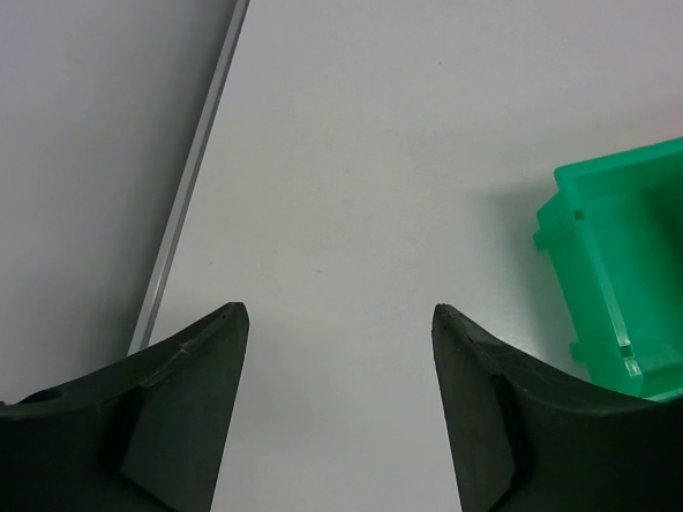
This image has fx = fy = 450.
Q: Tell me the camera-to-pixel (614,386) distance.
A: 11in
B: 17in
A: A: 11in
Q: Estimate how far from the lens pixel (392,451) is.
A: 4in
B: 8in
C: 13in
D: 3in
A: C: 13in
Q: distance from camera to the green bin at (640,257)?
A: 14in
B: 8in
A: A: 14in
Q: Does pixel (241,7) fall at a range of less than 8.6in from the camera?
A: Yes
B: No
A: B: No
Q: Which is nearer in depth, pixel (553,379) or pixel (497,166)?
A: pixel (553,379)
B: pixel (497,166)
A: A: pixel (553,379)
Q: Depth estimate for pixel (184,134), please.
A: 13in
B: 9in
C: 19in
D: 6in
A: C: 19in
